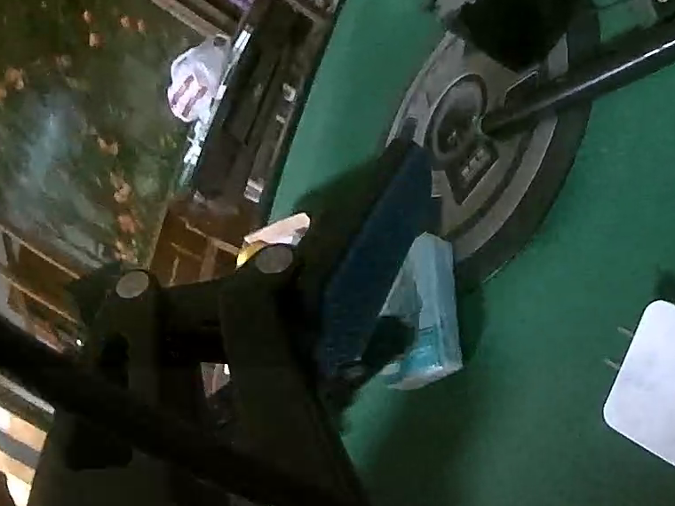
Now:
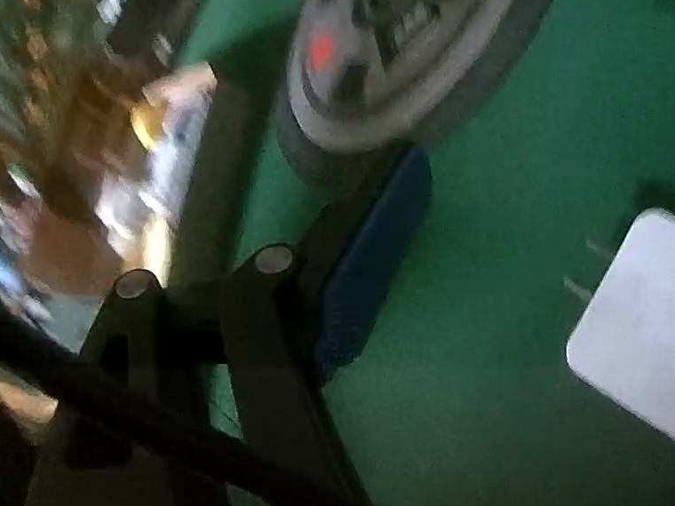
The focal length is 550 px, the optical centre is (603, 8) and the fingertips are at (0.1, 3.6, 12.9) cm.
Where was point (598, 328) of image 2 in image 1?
[624, 392]
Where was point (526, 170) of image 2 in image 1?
[572, 276]
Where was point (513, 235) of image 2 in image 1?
[564, 329]
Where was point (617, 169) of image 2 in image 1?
[641, 267]
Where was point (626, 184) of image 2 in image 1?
[648, 278]
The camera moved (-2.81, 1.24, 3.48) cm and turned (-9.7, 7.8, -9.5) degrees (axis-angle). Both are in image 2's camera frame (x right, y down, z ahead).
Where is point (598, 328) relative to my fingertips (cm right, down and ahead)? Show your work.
In image 1: (624, 392)
Lens distortion: too large to triangulate
Depth ≈ 10.8 cm
Right of the camera ≈ -0.1 cm
Down from the camera ≈ 7.2 cm
From the fingertips = (right, down, depth) - fingertips = (-0.1, 7.2, 10.8) - (0.1, 3.6, 12.9) = (-0.2, 3.6, -2.1) cm
Between the fingers? no
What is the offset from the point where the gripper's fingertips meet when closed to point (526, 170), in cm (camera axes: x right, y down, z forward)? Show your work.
In image 1: (572, 276)
Lens distortion: large, but it has little effect on this depth
With the camera's turn undone = (572, 276) rotated by (9.7, -7.8, 9.5) degrees = (466, 159)
Shift in x = 466 - 526 = -60 px
Pixels from centre = 466 - 603 = -137 px
Depth = (focal length * move right - pixels from centre * move ahead) / shift = (550 * (-2.81) - (-137) * 3.48) / (-60) = (-1545.5 - (-476.76)) / (-60) = -1068.74 / (-60) = 17.8 cm
Right of the camera ≈ -2.6 cm
Down from the camera ≈ 5.5 cm
From the fingertips = (right, down, depth) - fingertips = (-2.6, 5.5, 17.8) - (0.1, 3.6, 12.9) = (-2.7, 1.9, 4.9) cm
Between the fingers? no
